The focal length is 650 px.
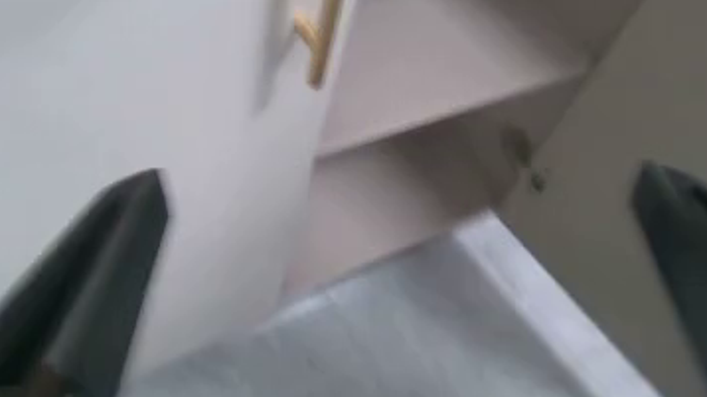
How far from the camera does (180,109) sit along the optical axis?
37.3 centimetres

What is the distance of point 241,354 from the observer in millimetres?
858

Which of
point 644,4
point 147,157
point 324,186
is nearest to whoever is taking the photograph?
point 147,157

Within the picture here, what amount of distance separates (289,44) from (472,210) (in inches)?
23.06

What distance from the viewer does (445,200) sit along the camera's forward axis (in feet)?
3.026

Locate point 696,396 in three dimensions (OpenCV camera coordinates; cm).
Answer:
(44.2, 25.5, 81.8)

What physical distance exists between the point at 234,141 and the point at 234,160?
0.025 m

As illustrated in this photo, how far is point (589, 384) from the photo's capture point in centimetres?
95.8

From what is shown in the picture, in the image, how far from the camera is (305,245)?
2.688 ft

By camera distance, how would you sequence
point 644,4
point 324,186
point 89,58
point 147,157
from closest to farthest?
point 89,58 < point 147,157 < point 644,4 < point 324,186

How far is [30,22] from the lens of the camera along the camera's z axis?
0.272m

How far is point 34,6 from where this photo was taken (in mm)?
267

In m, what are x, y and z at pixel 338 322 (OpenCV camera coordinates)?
(-0.022, 0.178, 0.918)

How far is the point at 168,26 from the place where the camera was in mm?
317

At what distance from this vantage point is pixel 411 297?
0.968 m

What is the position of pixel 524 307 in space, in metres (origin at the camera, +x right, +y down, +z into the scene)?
(0.268, 0.171, 1.006)

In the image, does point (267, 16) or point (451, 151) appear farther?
point (451, 151)

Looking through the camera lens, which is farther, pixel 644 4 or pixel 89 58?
pixel 644 4

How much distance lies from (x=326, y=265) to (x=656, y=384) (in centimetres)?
47.3

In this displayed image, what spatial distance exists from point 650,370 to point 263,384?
517 millimetres

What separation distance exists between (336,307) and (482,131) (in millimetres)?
326

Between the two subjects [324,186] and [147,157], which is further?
[324,186]

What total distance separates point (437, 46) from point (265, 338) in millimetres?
454
